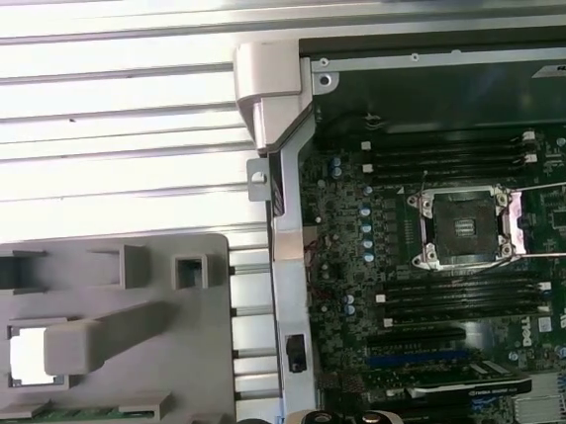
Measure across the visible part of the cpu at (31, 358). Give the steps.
Physical size ≈ 5.0 cm
Opposite edges: (30, 328), (33, 385)
Apparent size = √((33 - 30)² + (385 - 328)²) = 57 px
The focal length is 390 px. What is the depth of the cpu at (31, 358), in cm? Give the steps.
Distance = focal length · physical size / apparent size = 390 · 5.0 / 57 = 34.2 cm
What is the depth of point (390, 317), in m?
0.347
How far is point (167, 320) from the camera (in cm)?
36.6
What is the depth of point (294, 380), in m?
0.204
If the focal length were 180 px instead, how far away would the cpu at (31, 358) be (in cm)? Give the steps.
Distance = focal length · physical size / apparent size = 180 · 5.0 / 57 = 15.8 cm
